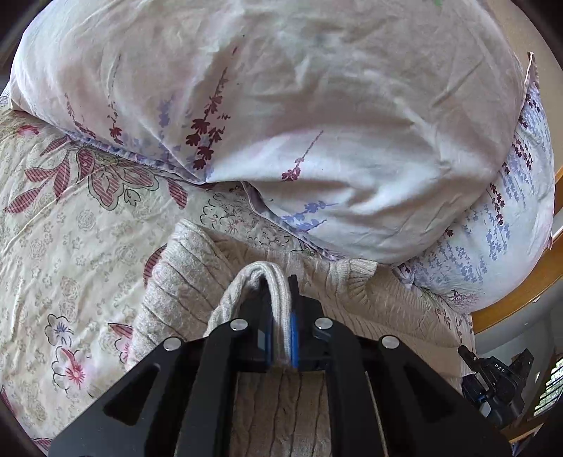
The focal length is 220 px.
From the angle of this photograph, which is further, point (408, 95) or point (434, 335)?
point (434, 335)

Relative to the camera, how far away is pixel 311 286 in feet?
0.49

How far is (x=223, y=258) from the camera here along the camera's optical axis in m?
0.11

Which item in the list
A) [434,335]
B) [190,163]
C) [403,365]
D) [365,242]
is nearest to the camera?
[403,365]

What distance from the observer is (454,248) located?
208mm

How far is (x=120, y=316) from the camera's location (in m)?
0.08

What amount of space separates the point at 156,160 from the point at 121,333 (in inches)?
4.39

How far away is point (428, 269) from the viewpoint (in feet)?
0.77

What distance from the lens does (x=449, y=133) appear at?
0.09 meters

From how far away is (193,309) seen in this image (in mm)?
89

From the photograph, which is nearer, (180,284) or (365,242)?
(180,284)

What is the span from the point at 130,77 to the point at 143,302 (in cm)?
11.0

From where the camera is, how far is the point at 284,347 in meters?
0.08

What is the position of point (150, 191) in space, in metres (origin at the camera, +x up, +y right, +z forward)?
(0.026, -0.087, 0.124)

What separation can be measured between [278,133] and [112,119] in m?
0.10

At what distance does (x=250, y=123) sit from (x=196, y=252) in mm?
71

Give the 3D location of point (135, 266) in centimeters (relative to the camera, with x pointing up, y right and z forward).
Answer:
(-2.0, -8.0, 9.8)

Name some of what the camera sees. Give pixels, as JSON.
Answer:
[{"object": "flowered bedspread", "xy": [63, 218]}, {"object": "beige cable-knit sweater", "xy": [197, 278]}]
